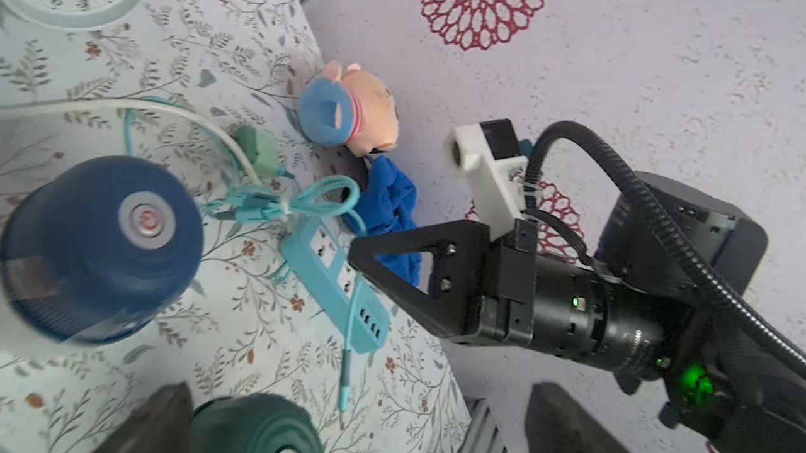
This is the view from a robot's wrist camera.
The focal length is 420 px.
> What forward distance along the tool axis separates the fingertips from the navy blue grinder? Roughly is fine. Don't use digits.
Nine centimetres
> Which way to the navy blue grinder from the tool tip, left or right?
Left
